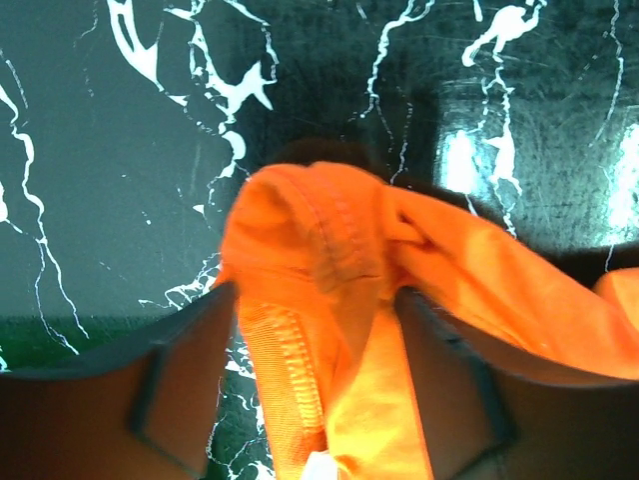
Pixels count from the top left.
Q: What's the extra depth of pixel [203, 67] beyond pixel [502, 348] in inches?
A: 1.5 inches.
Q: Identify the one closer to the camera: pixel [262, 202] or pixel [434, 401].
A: Pixel [434, 401].
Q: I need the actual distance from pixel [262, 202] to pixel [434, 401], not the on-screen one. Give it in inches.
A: 3.0 inches.
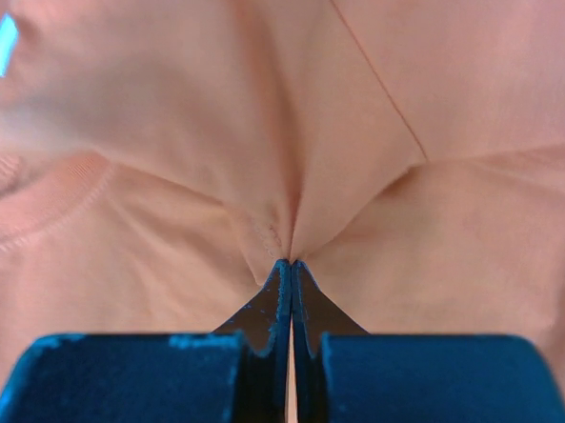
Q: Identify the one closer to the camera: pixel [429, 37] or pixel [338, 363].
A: Pixel [338, 363].
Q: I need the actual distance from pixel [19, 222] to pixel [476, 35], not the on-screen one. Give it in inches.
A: 8.5 inches.
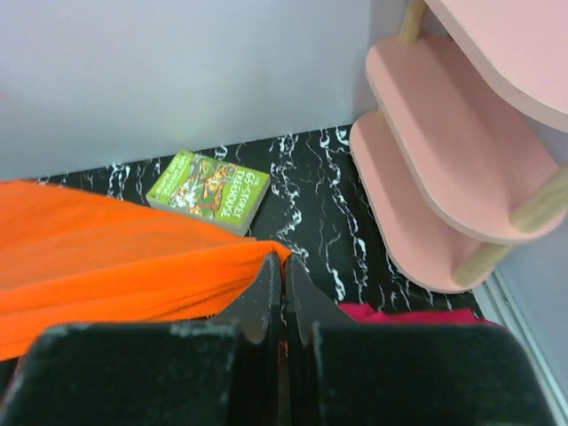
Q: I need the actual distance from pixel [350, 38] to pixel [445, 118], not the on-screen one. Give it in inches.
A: 8.7 inches.
